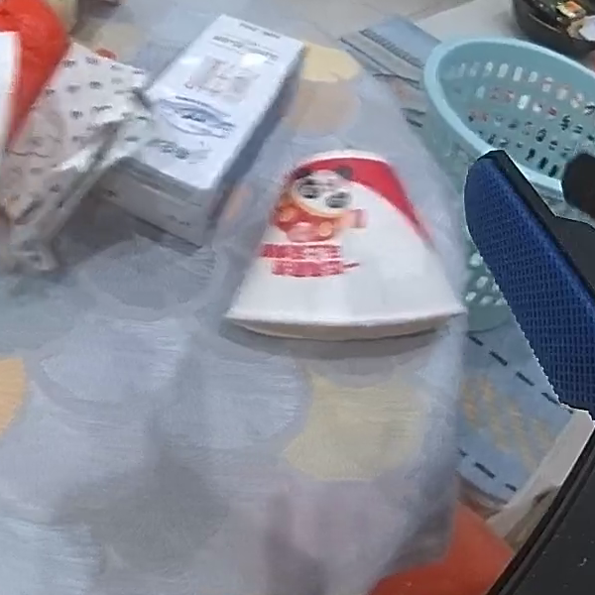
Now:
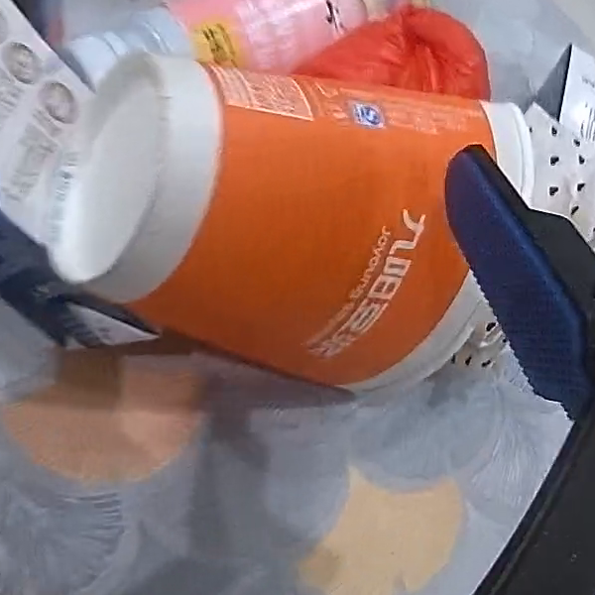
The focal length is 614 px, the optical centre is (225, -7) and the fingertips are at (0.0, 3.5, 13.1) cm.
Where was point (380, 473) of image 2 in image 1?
out of view
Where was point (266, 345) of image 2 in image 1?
out of view
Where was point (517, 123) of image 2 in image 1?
[5, 43]
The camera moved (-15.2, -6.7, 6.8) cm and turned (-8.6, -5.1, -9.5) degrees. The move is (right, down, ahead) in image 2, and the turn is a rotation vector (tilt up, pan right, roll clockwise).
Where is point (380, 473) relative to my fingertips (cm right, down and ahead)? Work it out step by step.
In image 1: out of view, so can't triangulate
Depth ~ 14.3 cm
Right of the camera ~ 4.8 cm
Down from the camera ~ 15.0 cm
From the fingertips = (right, down, depth) - fingertips = (4.8, 15.0, 14.3) - (0.0, 3.5, 13.1) = (4.8, 11.5, 1.2) cm
Between the fingers? no
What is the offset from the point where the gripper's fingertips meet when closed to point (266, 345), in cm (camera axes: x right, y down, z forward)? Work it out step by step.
In image 1: out of view, so can't triangulate
Depth ~ 12.6 cm
Right of the camera ~ 1.0 cm
Down from the camera ~ 8.2 cm
From the fingertips = (right, down, depth) - fingertips = (1.0, 8.2, 12.6) - (0.0, 3.5, 13.1) = (1.0, 4.7, -0.5) cm
Between the fingers? no
